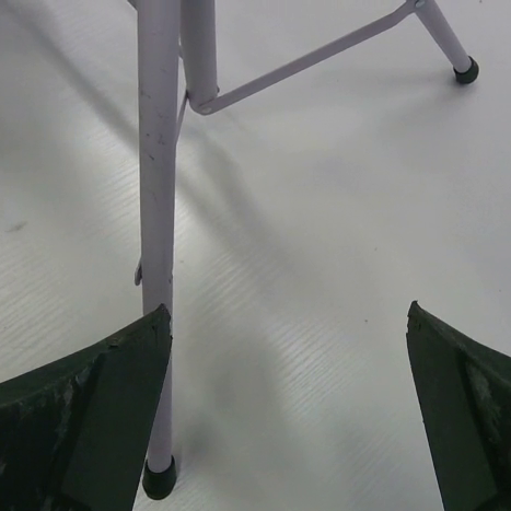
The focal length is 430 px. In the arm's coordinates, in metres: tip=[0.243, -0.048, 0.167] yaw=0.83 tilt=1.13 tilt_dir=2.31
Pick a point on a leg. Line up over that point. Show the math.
Leg: pixel (154, 117)
Going straight down, the gripper lands at: (253, 349)
Error right in the picture ≈ -0.047 m
Error up in the picture ≈ 0.065 m
Picture right, in the arm's axes = (cos(yaw), sin(yaw)) = (cos(0.83), sin(0.83)) = (0.675, 0.738)
Picture up, in the arm's axes = (-sin(yaw), cos(yaw)) = (-0.738, 0.675)
Move = error right × picture right + error up × picture up = -0.047 × (0.675, 0.738) + 0.065 × (-0.738, 0.675) = (-0.080, 0.009) m
New position = tip + move = (0.243, -0.048) + (-0.080, 0.009) = (0.163, -0.039) m
Length of the move = √((-0.080)² + 0.009²) = 0.081 m
Lined up already (within 0.02 m)? 0.081 ≥ 0.02, so no
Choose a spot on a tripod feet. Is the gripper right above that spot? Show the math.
Tripod feet: pixel (466, 77)
Going straight down, the gripper lands at: (253, 349)
Error right in the picture ≈ 0.183 m
Error up in the picture ≈ 0.237 m
Picture right, in the arm's axes = (cos(yaw), sin(yaw)) = (cos(0.83), sin(0.83)) = (0.675, 0.738)
Picture up, in the arm's axes = (-sin(yaw), cos(yaw)) = (-0.738, 0.675)
Move = error right × picture right + error up × picture up = 0.183 × (0.675, 0.738) + 0.237 × (-0.738, 0.675) = (-0.051, 0.295) m
New position = tip + move = (0.243, -0.048) + (-0.051, 0.295) = (0.192, 0.247) m
Length of the move = √((-0.051)² + 0.295²) = 0.299 m
Lined up (within 0.02 m)? 0.299 ≥ 0.02, so no
